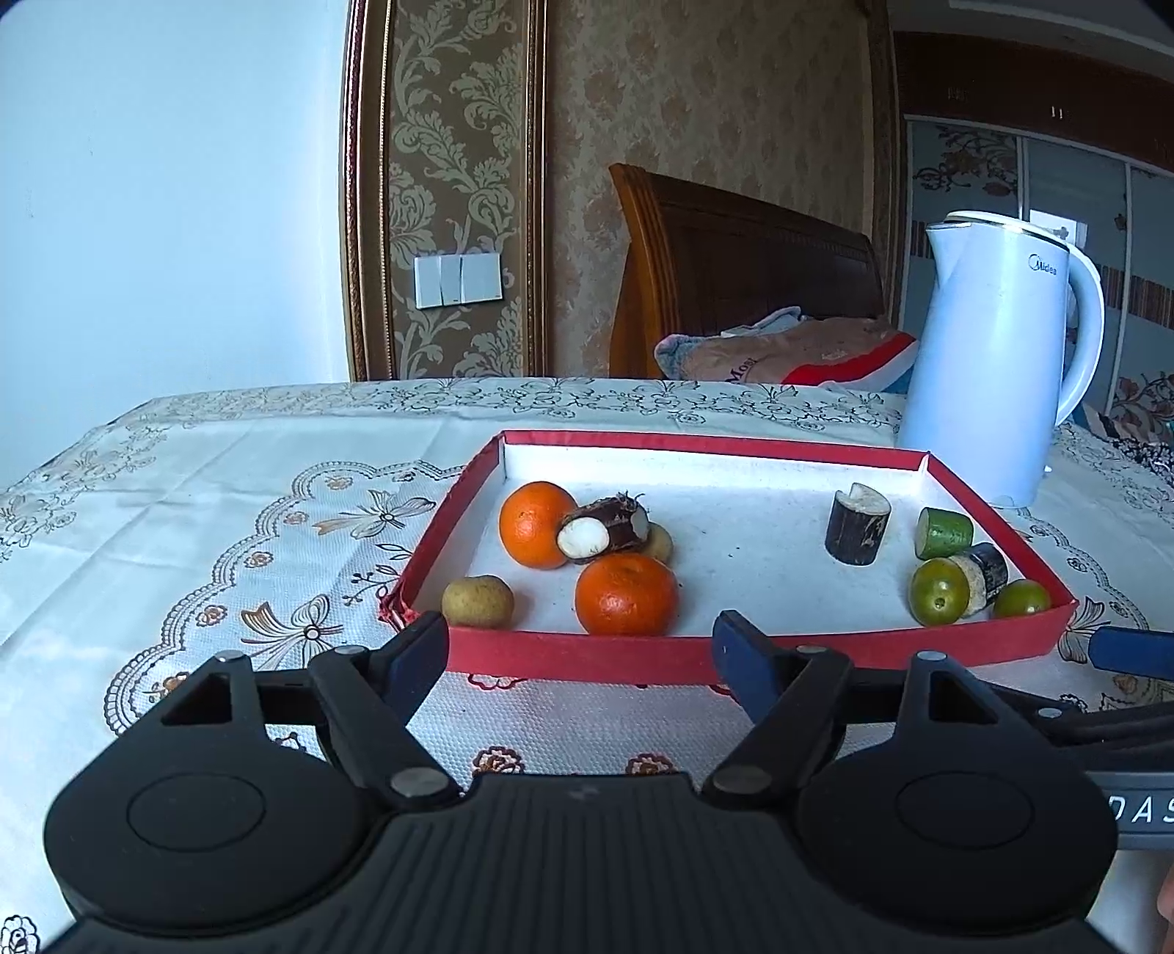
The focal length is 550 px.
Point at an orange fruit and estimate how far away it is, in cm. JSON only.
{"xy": [625, 594], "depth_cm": 21.9}
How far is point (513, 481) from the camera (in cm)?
37.1
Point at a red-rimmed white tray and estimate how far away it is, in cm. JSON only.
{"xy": [743, 508], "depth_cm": 34.1}
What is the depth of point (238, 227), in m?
0.67
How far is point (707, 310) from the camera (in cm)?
130.1
